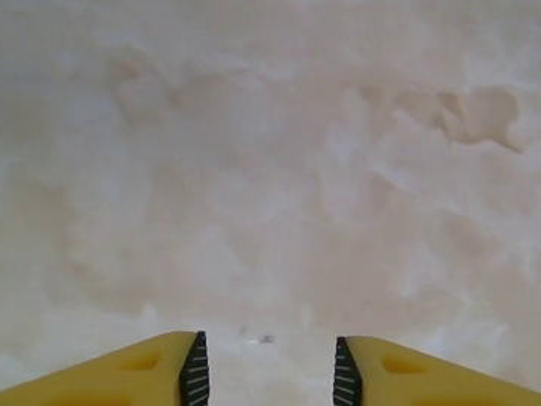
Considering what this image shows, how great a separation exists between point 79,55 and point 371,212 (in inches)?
4.86

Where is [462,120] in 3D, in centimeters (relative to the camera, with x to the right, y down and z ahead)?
(8.1, -3.5, 24.5)

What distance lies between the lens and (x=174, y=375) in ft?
0.253

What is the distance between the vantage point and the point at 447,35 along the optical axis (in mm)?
243

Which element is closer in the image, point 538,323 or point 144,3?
point 144,3

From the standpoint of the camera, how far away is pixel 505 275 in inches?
9.89

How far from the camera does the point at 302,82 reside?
0.224 metres

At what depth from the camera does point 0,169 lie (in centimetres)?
19.3

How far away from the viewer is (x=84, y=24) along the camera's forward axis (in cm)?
20.0

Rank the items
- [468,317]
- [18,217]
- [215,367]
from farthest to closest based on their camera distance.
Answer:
[468,317] → [215,367] → [18,217]

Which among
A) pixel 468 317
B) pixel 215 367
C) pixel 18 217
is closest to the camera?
pixel 18 217

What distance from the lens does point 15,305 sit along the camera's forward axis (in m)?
0.195

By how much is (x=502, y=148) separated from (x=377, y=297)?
85 mm

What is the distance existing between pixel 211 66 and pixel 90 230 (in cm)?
7.2

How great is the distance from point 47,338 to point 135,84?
0.091 m

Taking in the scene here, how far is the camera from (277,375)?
0.222 m

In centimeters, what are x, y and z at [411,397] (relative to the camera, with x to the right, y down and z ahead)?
(1.7, 2.3, 7.2)

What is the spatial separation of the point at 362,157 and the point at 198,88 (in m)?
0.070

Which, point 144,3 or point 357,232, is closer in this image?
point 144,3

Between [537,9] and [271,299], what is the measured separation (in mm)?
174

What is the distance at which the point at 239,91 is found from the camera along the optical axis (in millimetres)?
217

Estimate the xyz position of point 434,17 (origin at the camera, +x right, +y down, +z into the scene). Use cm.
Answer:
(6.9, -7.8, 24.0)
